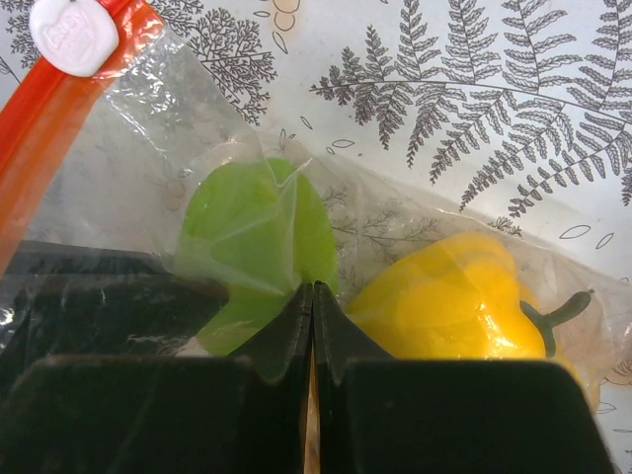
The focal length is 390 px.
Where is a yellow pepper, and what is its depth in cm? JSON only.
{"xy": [452, 300], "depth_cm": 13.9}
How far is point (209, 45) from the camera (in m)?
0.160
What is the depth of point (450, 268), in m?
0.148
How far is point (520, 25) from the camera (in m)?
0.144
